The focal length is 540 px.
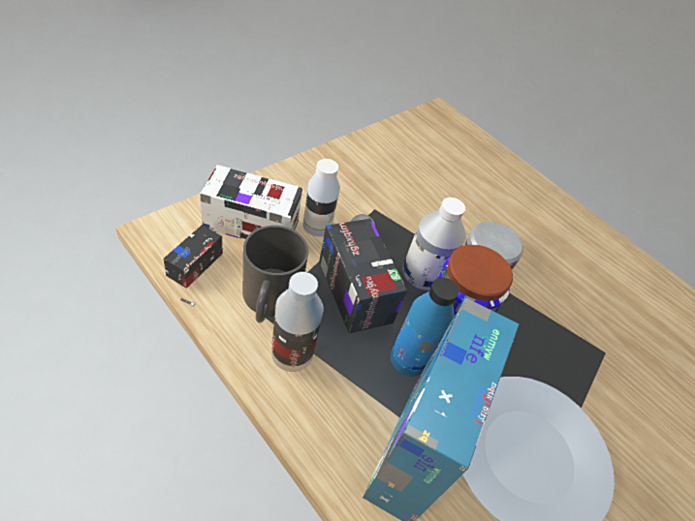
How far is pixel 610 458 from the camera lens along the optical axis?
25.55 inches

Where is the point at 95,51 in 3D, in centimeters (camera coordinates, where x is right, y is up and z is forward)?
(-109.8, 90.9, 233.1)

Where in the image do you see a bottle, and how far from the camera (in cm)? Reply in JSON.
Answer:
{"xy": [322, 198], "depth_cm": 75.9}

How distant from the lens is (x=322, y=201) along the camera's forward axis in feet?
2.508

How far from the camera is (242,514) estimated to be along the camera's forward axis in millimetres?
1268

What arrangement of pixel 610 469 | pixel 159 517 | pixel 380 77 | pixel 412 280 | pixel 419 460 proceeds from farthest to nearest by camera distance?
pixel 380 77
pixel 159 517
pixel 412 280
pixel 610 469
pixel 419 460

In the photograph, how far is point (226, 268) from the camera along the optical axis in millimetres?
756

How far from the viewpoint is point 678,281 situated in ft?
2.910

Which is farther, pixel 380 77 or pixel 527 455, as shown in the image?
pixel 380 77

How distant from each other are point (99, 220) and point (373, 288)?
138.2 cm

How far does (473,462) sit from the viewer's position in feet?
2.042

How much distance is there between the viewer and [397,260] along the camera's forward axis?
816 millimetres

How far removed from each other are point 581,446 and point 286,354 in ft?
1.243

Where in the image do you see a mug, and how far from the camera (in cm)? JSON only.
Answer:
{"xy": [271, 258], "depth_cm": 74.3}

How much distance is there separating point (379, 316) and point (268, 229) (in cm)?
18.6

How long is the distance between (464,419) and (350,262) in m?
0.286

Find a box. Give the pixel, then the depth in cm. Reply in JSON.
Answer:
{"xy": [361, 275], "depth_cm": 68.4}

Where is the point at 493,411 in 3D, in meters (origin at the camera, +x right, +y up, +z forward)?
(0.184, -0.189, 0.673)

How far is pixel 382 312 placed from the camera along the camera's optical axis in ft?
2.309

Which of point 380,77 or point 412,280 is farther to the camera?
point 380,77
